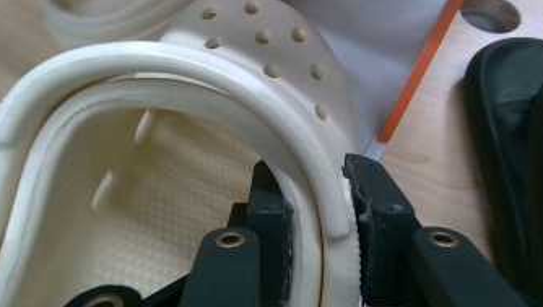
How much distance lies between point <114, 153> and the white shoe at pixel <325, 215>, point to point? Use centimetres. About 11 cm.
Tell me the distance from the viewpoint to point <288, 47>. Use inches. 6 in from the camera.
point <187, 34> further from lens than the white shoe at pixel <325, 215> yes
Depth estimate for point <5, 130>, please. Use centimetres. The depth is 9 cm.
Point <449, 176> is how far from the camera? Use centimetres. It's roughly 21 cm from the lens.
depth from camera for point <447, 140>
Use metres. Looks like 0.22 m.
